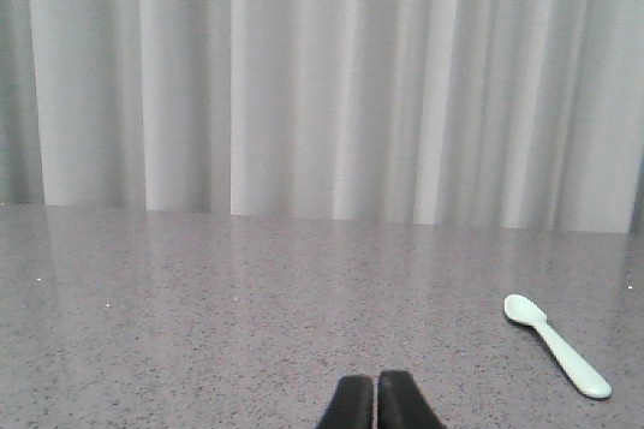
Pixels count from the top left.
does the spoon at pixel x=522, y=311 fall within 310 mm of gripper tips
No.
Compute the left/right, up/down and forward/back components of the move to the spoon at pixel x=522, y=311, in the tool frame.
Right by 135 mm, down by 157 mm, forward by 360 mm.
